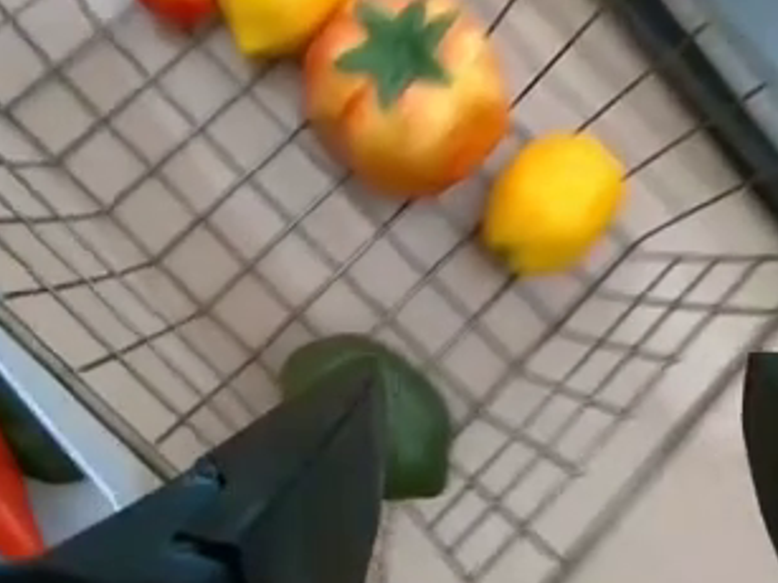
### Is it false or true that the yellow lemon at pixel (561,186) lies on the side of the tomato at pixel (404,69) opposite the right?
false

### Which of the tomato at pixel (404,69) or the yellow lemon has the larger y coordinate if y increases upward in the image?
the tomato

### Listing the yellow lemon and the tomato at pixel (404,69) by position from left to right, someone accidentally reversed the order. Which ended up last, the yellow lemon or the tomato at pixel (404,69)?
the tomato

